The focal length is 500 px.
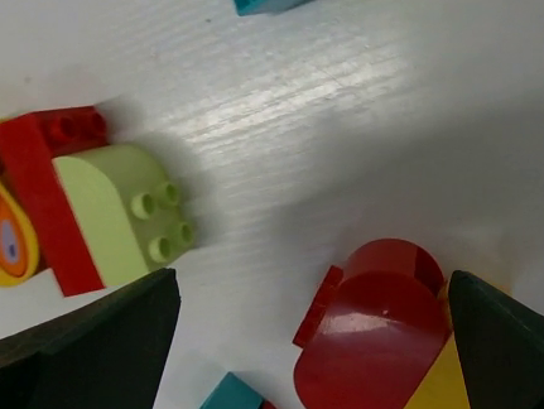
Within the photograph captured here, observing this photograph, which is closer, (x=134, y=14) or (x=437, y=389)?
(x=437, y=389)

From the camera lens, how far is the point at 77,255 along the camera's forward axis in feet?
0.587

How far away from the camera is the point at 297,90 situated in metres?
0.172

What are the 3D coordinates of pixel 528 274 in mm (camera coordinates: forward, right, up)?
(162, 89, -24)

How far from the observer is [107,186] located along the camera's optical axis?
168mm

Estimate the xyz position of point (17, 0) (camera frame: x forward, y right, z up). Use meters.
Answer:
(0.196, -0.093, 0.075)

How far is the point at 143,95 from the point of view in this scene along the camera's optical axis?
0.190 meters

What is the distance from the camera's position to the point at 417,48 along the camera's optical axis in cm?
15.6

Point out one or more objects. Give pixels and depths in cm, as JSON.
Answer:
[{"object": "red rounded brick", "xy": [374, 349], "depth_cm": 14.9}]

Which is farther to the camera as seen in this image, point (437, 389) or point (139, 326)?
point (437, 389)

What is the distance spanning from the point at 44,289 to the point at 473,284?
0.185 m

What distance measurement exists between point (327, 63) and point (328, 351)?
0.094m

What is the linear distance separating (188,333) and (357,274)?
9.4 cm

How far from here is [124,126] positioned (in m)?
0.196

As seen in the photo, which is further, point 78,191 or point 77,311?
point 78,191

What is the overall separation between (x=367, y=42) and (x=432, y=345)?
0.098 meters

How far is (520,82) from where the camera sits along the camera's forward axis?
149mm

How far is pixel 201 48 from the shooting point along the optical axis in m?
0.179
